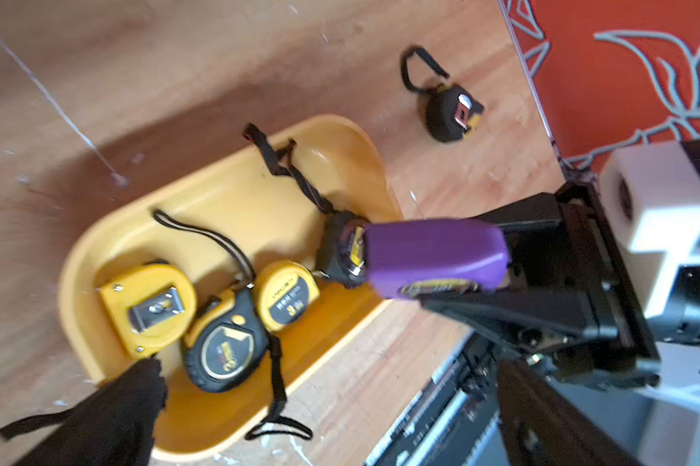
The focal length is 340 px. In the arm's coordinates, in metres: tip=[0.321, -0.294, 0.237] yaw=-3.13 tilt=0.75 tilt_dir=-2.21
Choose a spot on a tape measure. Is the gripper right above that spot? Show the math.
Tape measure: pixel (148, 298)
Going straight down, the gripper lands at: (195, 274)
Offset right in the picture ≈ -0.035 m
Offset up in the picture ≈ -0.010 m
Picture right, in the arm's axes = (cos(yaw), sin(yaw)) = (cos(-3.13), sin(-3.13)) = (-1.000, -0.012)
Picture up, in the arm's axes = (-sin(yaw), cos(yaw)) = (0.012, -1.000)
Move = offset right · picture right + offset up · picture up = -0.035 · (-1.000, -0.012) + (-0.010) · (0.012, -1.000) = (0.035, 0.010) m
Target = tip + move = (0.321, -0.294) + (0.035, 0.010) = (0.356, -0.284) m
Length of the move = √(0.035² + 0.010²) = 0.036 m
Lined up (within 0.02 m)? 0.036 ≥ 0.02, so no
